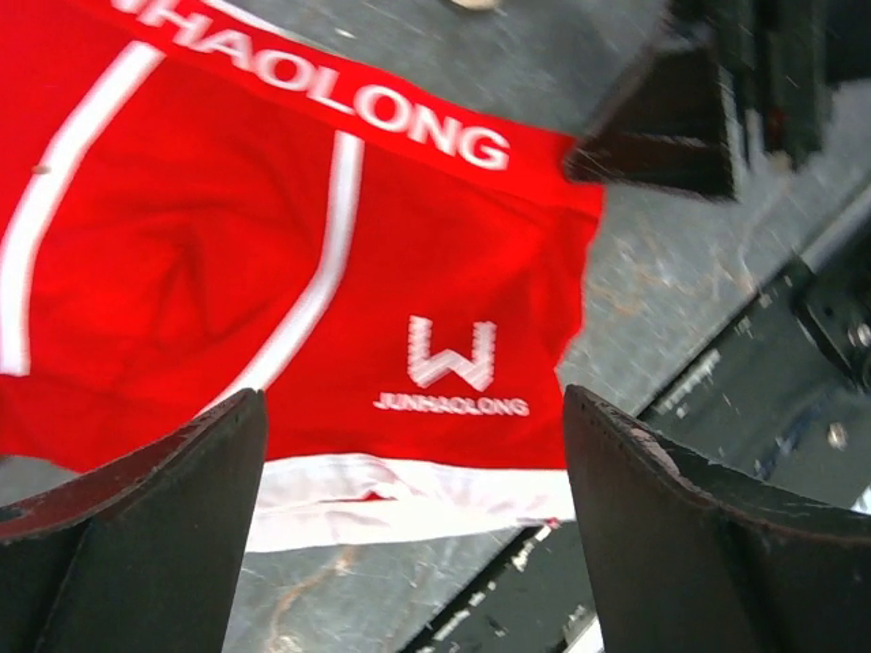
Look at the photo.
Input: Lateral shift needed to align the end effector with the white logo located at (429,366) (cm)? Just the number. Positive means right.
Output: 0.6
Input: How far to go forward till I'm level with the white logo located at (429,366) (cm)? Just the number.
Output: 6.7
